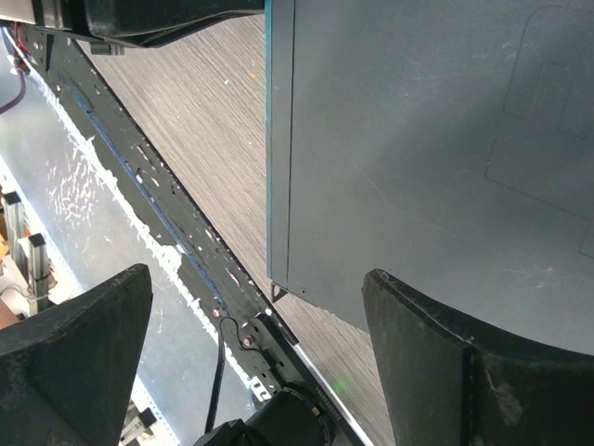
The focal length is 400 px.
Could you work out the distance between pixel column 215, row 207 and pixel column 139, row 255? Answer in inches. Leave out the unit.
7.8

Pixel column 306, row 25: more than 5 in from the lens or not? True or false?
True

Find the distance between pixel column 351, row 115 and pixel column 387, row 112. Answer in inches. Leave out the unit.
0.8

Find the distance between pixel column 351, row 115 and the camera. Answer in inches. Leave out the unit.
7.8

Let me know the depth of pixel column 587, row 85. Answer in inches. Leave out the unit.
5.5

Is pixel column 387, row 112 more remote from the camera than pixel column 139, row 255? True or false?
False

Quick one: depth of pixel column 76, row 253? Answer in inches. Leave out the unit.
26.8

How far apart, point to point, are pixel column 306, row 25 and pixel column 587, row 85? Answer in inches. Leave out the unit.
4.7

